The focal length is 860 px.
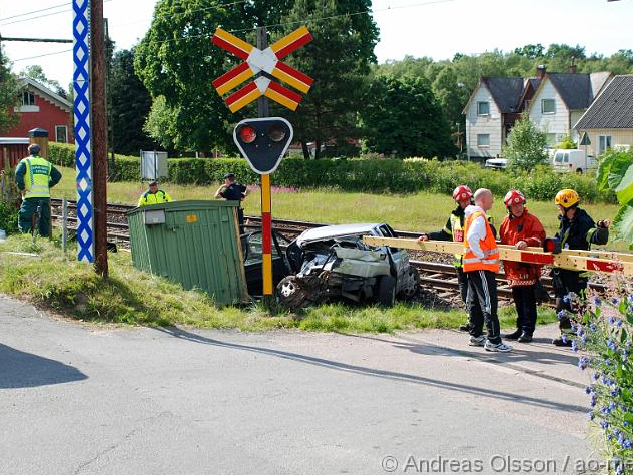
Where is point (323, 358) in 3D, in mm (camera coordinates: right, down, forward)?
(64, 1187, 8473)

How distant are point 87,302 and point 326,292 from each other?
3.20m

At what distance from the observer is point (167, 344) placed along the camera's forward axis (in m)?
8.91

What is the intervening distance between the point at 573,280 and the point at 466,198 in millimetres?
1652

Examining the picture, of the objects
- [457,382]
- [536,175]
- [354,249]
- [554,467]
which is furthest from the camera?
[536,175]

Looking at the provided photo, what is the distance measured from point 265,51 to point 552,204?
2379 cm

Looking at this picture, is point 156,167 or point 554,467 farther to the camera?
point 156,167

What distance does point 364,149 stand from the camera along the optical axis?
67.7 m

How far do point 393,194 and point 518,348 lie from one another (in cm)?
2737

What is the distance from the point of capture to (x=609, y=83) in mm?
66340

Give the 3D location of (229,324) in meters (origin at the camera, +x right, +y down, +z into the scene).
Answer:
(-1.00, 1.00, 9.96)

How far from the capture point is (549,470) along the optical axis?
5.36 m

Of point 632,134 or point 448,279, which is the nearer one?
point 448,279

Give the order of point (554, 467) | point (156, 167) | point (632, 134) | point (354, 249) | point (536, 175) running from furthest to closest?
1. point (632, 134)
2. point (536, 175)
3. point (156, 167)
4. point (354, 249)
5. point (554, 467)

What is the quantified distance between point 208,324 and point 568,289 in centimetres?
408

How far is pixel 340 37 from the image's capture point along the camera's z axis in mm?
44435

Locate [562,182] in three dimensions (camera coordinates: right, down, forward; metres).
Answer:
(9.53, -2.12, 33.36)

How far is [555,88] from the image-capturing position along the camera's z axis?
7532cm

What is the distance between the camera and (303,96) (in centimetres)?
4384

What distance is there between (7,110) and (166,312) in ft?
167

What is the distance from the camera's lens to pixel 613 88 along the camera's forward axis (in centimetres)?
6472

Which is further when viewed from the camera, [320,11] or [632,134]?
[632,134]

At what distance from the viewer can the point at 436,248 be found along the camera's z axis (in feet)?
33.3
